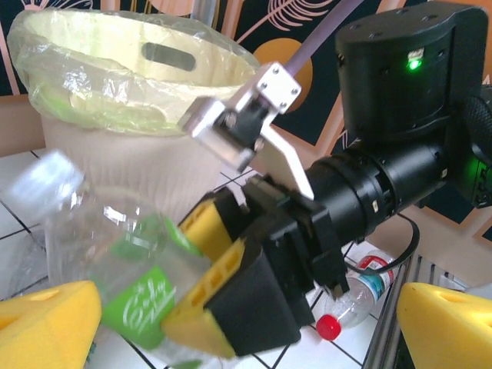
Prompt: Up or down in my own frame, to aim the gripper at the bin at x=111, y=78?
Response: up

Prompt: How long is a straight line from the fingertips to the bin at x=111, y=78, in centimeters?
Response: 23.7 cm

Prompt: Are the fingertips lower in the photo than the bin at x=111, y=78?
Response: yes

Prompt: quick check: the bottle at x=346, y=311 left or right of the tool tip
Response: right

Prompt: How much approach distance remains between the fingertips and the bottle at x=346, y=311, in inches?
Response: 9.8 in

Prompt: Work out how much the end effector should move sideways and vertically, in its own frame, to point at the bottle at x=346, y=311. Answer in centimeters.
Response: right 14.7 cm / down 29.2 cm

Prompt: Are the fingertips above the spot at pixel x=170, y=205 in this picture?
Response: no

